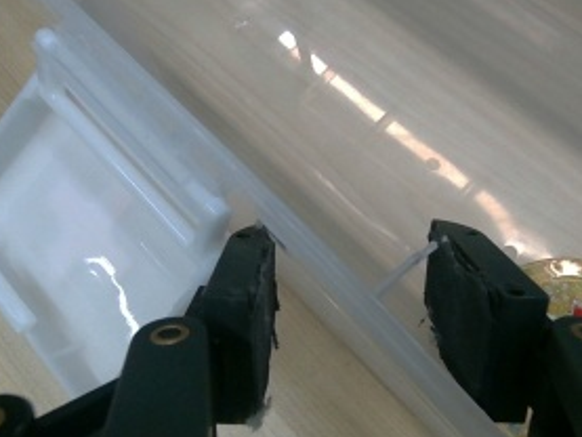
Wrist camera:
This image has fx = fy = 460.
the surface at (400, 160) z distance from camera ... 194 mm.
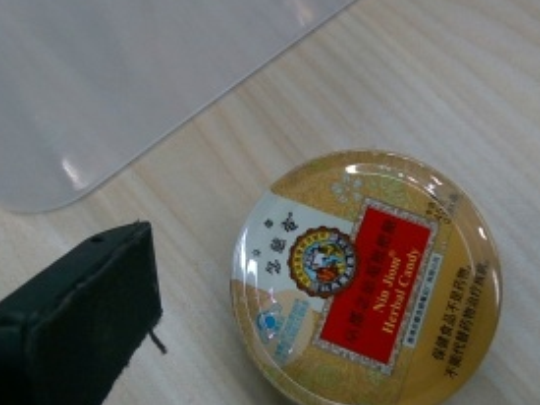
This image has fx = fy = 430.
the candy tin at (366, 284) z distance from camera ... 106 mm.
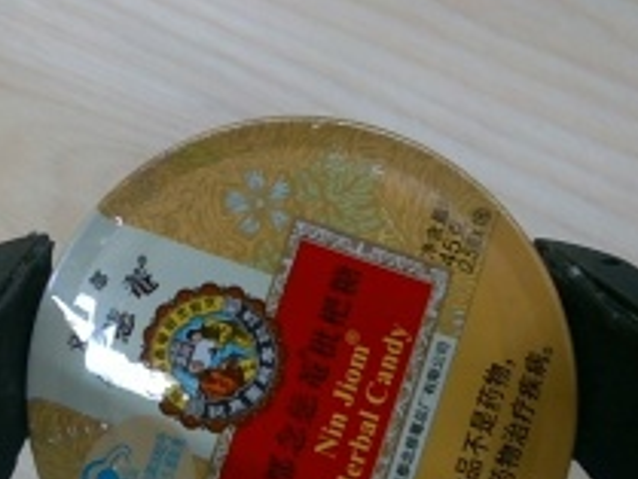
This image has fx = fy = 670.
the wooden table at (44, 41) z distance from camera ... 165 mm.
